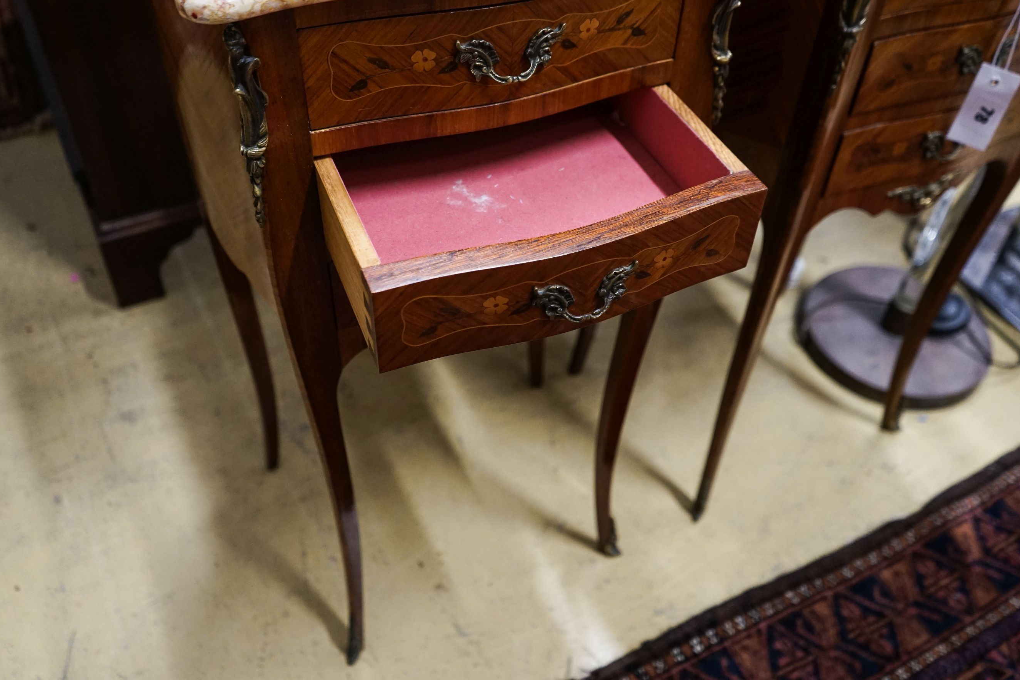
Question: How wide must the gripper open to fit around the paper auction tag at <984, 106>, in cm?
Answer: 3.3

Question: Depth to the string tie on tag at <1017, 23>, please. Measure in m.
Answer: 0.930

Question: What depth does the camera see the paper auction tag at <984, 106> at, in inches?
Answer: 37.9

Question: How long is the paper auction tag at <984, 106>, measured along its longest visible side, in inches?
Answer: 2.6

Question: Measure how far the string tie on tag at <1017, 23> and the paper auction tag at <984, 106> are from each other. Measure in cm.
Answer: 6.8

